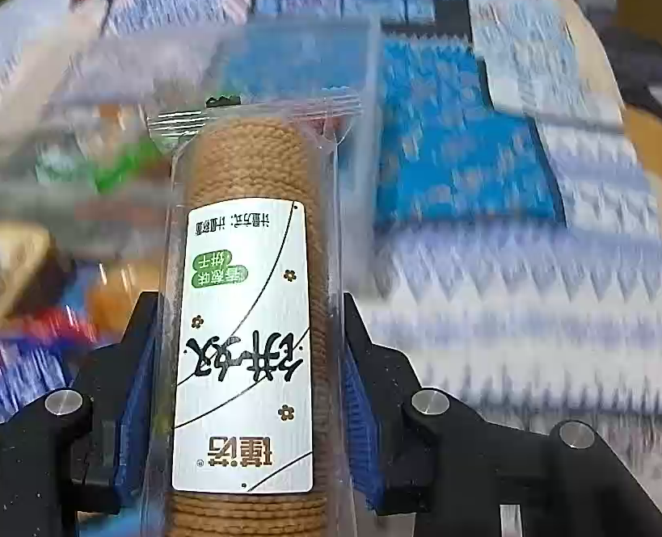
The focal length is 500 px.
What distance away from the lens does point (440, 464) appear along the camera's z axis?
0.240 ft

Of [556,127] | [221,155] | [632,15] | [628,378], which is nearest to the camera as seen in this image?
[221,155]

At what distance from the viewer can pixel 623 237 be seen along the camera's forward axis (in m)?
0.27

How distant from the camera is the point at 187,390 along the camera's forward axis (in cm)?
9.1

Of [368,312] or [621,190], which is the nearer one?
[368,312]

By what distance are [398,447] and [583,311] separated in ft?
0.67

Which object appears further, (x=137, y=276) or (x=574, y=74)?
(x=574, y=74)

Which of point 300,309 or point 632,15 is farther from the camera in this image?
point 632,15

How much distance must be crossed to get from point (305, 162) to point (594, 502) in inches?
3.65

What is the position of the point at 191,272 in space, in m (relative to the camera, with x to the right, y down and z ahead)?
(-0.029, 0.001, 0.102)

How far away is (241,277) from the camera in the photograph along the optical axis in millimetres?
98

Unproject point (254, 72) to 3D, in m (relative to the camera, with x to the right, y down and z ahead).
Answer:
(-0.060, -0.159, 0.381)

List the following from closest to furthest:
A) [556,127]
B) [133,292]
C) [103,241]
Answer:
[133,292] → [103,241] → [556,127]

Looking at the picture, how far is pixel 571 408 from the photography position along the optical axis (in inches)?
8.15

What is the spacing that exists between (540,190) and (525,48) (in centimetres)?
22.6

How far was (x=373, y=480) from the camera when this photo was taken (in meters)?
0.08

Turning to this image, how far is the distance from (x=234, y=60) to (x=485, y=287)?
0.925 ft

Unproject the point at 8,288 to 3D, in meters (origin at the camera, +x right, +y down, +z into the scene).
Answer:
(-0.174, 0.017, 0.233)

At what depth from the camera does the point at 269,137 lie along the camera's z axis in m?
0.11

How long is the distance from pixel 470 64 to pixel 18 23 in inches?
35.81

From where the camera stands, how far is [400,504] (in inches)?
2.97

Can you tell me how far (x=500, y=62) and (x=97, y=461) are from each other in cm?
41.0

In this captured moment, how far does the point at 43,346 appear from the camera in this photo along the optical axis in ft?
0.59
